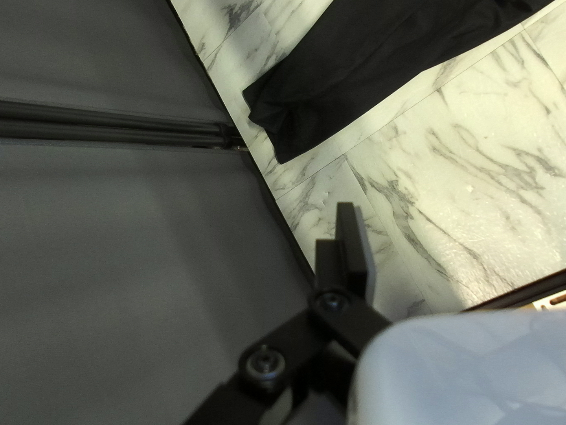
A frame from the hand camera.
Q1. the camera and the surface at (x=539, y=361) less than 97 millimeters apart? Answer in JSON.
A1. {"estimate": true}

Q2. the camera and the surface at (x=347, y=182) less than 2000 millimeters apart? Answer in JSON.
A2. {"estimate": true}

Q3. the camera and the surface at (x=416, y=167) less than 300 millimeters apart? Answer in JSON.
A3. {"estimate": false}

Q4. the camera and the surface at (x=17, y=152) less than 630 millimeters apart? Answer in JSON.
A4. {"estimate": true}

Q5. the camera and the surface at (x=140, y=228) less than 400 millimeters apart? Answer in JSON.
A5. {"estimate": false}

